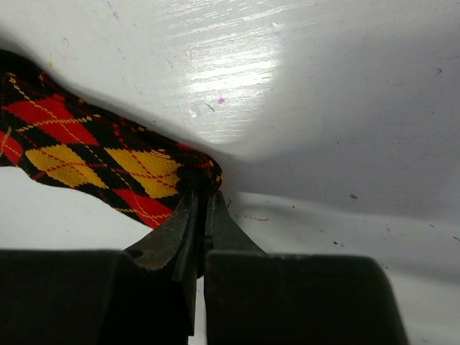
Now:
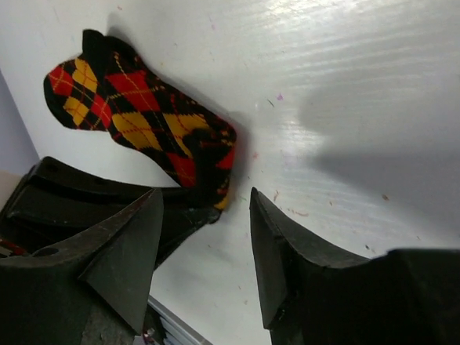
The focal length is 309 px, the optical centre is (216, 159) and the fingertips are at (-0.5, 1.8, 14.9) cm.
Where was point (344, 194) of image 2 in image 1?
[307, 196]
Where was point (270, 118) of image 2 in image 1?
[212, 124]
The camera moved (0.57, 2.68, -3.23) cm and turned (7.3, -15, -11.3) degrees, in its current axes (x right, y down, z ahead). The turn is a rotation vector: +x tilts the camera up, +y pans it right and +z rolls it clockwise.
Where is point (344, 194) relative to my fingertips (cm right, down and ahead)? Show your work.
Same point in image 1: (307, 196)
Lens distortion: small
Corrected for the turn = (307, 196) rotated by (-7.3, 15, 11.3) degrees = (393, 273)
Parallax in y = 273 - 194 = 79 px
Pixels from centre = 273 - 159 = 114 px
Depth = (focal length * move down - pixels from centre * move ahead) / parallax = (309 * 2.68 - 114 * (-3.23)) / 79 = (828.12 - (-368.22)) / 79 = 1196.34 / 79 = 15.1 cm
Right of the camera = (x - centre x) * depth / focal length = (344 - 216) * 15.1 / 309 = 6.3 cm
Down from the camera = (y - centre y) * depth / focal length = (194 - 159) * 15.1 / 309 = 1.7 cm
Offset = (right, down, depth) - fingertips = (6.3, 1.7, 15.1) - (-0.5, 1.8, 14.9) = (6.8, -0.1, 0.2) cm
Between the fingers? no
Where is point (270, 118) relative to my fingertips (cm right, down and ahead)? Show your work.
Same point in image 1: (212, 124)
Lens distortion: small
Corrected for the turn = (212, 124) rotated by (-7.3, 15, 11.3) degrees = (297, 171)
Parallax in y = 171 - 118 = 53 px
Pixels from centre = 171 - 159 = 12 px
Depth = (focal length * move down - pixels from centre * move ahead) / parallax = (309 * 2.68 - 12 * (-3.23)) / 53 = (828.12 - (-38.76)) / 53 = 866.88 / 53 = 16.4 cm
Right of the camera = (x - centre x) * depth / focal length = (270 - 216) * 16.4 / 309 = 2.9 cm
Down from the camera = (y - centre y) * depth / focal length = (118 - 159) * 16.4 / 309 = -2.2 cm
Offset = (right, down, depth) - fingertips = (2.9, -2.2, 16.4) - (-0.5, 1.8, 14.9) = (3.4, -4.0, 1.5) cm
Between the fingers? no
